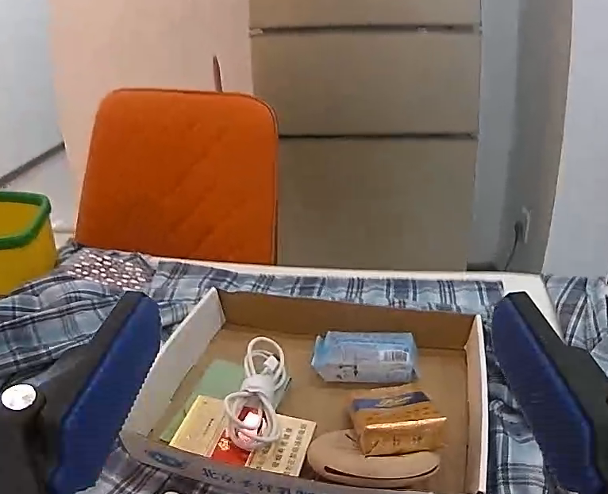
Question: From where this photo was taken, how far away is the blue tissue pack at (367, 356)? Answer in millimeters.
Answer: around 379 mm

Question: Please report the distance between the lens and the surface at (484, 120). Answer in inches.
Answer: around 60.2 in

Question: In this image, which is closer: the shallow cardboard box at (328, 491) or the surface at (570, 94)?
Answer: the shallow cardboard box at (328, 491)

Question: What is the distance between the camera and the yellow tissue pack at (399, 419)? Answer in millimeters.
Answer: around 284 mm

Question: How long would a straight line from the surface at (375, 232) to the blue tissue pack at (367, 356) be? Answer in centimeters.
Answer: around 82.1 cm

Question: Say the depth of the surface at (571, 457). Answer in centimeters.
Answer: around 6.6 cm

